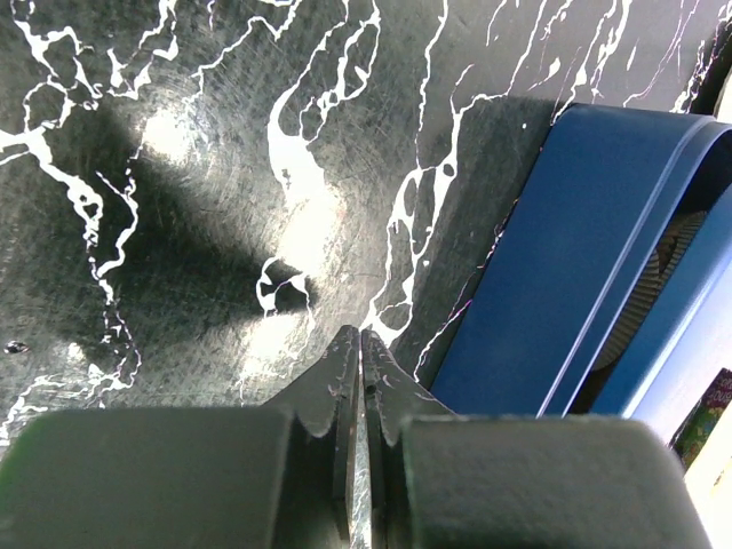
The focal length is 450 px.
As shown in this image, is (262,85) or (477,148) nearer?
(262,85)

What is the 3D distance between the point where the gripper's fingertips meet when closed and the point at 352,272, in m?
0.025

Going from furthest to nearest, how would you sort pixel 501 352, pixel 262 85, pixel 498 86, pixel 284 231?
pixel 501 352 > pixel 498 86 > pixel 284 231 > pixel 262 85

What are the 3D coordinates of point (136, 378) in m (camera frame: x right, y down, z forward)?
(-0.068, 0.029, 0.130)

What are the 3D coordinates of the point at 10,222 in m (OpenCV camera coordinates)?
(-0.080, -0.013, 0.099)

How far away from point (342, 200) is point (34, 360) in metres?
0.096

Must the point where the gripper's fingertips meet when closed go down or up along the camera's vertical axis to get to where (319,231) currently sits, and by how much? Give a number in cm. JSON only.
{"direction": "up", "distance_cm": 3.5}

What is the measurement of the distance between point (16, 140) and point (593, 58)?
212 mm

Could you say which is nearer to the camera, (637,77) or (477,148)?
(477,148)

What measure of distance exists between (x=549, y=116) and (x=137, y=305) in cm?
17.7

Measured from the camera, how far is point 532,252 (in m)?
0.190

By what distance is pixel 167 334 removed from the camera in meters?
0.130

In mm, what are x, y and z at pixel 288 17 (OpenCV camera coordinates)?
(-21, -68, 116)

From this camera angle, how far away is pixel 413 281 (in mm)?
183

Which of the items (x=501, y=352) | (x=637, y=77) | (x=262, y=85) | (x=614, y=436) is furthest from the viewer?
(x=637, y=77)

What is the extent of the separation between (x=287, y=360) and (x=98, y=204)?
0.080 meters

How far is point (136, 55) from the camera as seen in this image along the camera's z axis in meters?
0.100

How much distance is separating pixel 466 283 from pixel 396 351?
0.148ft

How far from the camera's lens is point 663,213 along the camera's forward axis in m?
0.152

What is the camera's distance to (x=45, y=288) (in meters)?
0.108

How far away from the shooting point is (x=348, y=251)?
0.157m

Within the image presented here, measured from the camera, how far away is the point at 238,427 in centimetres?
3.3

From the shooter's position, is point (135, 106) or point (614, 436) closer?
point (614, 436)

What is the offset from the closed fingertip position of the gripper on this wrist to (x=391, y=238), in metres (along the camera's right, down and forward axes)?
(0.011, -0.034, 0.018)

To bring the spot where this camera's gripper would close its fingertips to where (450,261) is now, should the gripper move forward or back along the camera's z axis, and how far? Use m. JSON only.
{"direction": "forward", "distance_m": 0.041}

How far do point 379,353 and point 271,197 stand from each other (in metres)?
0.057

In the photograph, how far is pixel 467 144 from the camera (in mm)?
171
